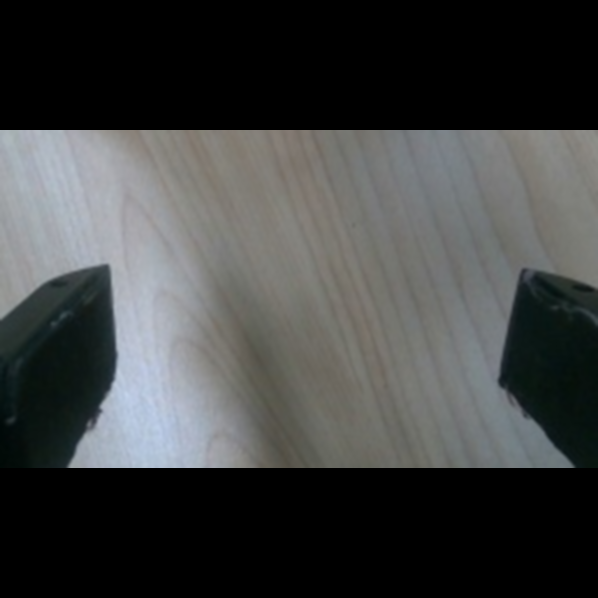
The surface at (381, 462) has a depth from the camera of 5.9 inches.
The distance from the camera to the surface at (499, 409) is 6.0 inches.
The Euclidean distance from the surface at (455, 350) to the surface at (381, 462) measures 1.5 inches.
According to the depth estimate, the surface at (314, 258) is 6.0 inches from the camera.
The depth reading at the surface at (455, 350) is 6.0 inches.
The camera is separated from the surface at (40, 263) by 5.8 inches.
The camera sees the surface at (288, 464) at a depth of 5.9 inches.
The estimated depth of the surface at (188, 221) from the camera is 5.9 inches.
